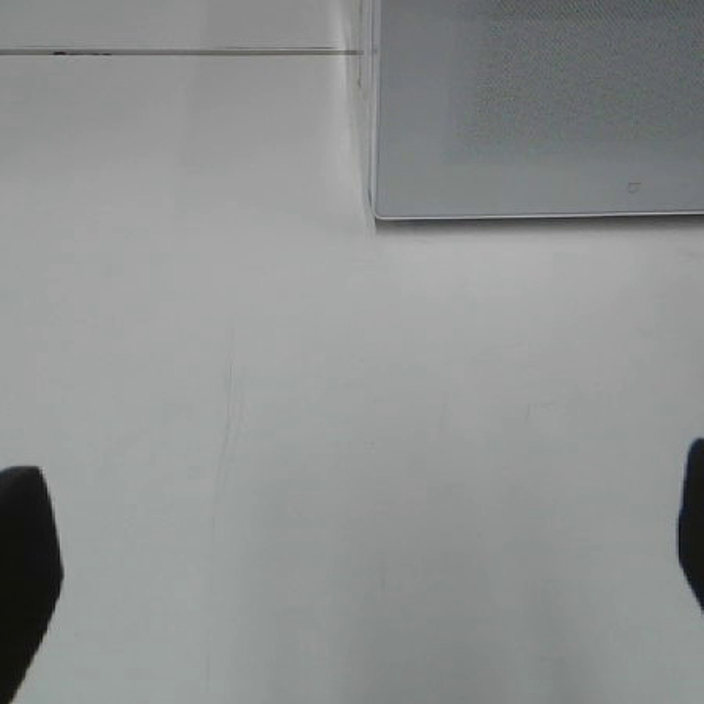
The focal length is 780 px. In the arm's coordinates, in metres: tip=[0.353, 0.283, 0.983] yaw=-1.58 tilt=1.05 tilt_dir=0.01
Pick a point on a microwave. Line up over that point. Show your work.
Microwave: at (613, 103)
Going straight down, the gripper lands: below the image
Error right in the image ≈ 0.142 m
Error up in the image ≈ 0.340 m
Image right, in the arm's axes = (cos(yaw), sin(yaw)) = (cos(-1.58), sin(-1.58)) = (-0.009, -1.000)
Image up, in the arm's axes = (-sin(yaw), cos(yaw)) = (1.000, -0.009)
Move = error right × image right + error up × image up = 0.142 × (-0.009, -1.000) + 0.340 × (1.000, -0.009) = (0.339, -0.145) m
New position = tip + move = (0.353, 0.283) + (0.339, -0.145) = (0.692, 0.138) m
Length of the move = √(0.339² + (-0.145)²) = 0.369 m
Lined up already (within 0.02 m)? 0.369 ≥ 0.02, so no
